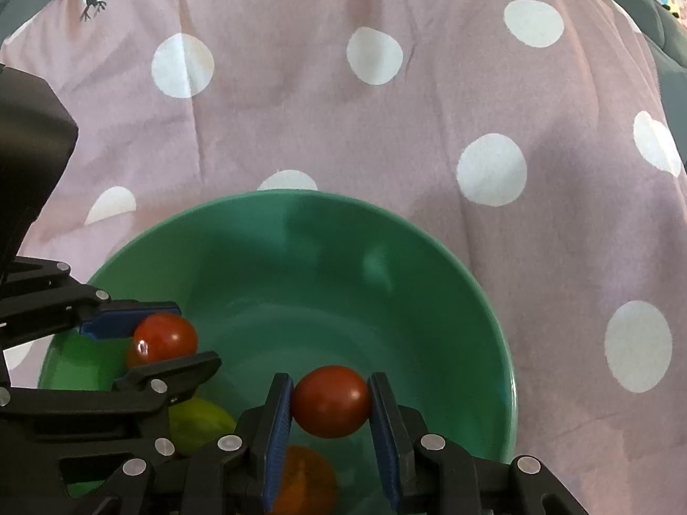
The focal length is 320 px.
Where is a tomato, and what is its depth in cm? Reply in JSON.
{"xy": [330, 401], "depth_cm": 10.6}
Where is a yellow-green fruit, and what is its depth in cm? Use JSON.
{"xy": [196, 420], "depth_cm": 14.4}
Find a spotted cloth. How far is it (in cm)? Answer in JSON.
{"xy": [464, 87], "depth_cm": 24.0}
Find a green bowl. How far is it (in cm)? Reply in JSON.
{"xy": [286, 281], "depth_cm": 20.3}
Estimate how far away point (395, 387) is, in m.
0.17
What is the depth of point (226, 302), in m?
0.20
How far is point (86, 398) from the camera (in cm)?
7.7
